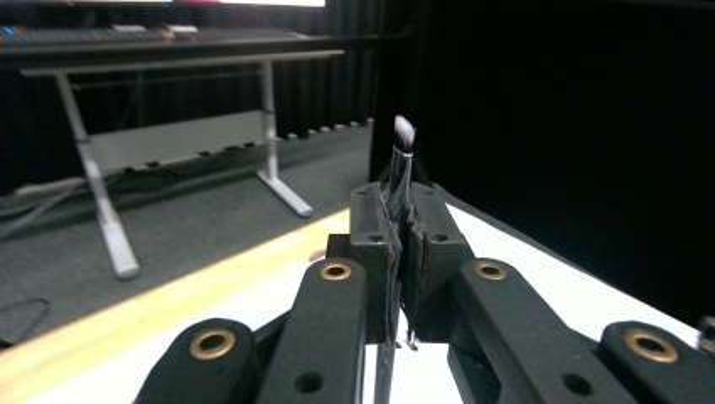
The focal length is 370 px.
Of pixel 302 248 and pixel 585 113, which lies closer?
pixel 302 248

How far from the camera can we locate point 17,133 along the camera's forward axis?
161.9 centimetres

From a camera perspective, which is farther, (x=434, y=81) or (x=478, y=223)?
(x=434, y=81)

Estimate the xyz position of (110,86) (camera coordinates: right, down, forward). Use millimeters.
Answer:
(-1091, -512, 1603)

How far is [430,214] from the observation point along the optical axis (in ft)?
0.294

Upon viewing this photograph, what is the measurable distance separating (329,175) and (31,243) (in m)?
1.327

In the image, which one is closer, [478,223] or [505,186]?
[478,223]

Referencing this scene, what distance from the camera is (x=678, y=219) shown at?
0.865 metres

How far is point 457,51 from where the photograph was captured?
1.230m

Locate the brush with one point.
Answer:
[400,169]

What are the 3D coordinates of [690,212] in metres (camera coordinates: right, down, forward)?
(0.775, 0.024, 0.845)

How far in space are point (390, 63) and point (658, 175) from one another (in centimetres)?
91.9

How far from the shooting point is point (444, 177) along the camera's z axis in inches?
58.18

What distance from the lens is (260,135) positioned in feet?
5.825

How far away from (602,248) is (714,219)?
0.250 meters

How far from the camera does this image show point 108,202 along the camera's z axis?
56.86 inches

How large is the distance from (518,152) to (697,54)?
1.534ft

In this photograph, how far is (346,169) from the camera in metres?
2.132
